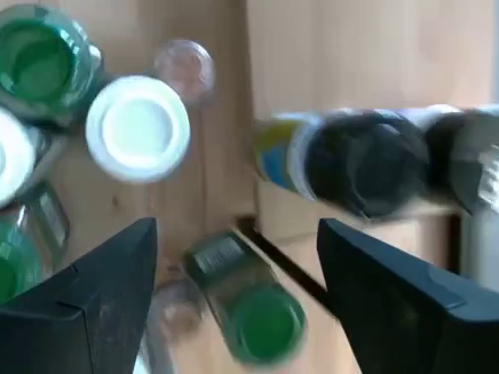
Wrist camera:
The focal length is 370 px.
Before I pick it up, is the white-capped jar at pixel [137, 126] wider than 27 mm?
yes
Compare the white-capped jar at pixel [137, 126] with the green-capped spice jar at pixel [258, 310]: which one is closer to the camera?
the white-capped jar
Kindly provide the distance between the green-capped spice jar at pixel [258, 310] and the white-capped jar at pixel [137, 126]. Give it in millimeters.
111 mm
